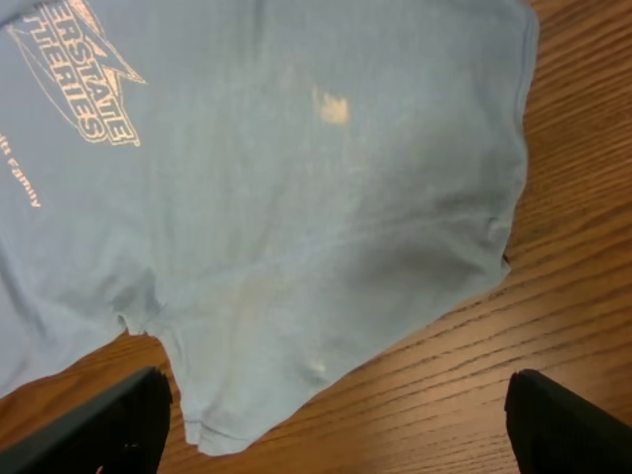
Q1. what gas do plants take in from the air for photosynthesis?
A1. carbon dioxide

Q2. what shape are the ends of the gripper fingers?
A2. they're rounded at the tips.

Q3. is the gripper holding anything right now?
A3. no, nothing

Q4. Note to self: check how much farther the spot at (90, 19) is from the camera than the spot at (449, 119). Tell me briefly.
A4. 34 mm farther.

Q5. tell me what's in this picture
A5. a greyish-blue piece of clothing with pale orange printing is lying loosely spread on a wooden surface, with two black gripper fingers at the bottom corners.

Q6. need distance the spot at (382, 253) to the spot at (90, 19)
Answer in a sentence.
A6. It comes to 202 mm.

Q7. How far off is the spot at (212, 437) from whoever took this picture? Tell me briefly.
A7. Somewhere near 283 mm.

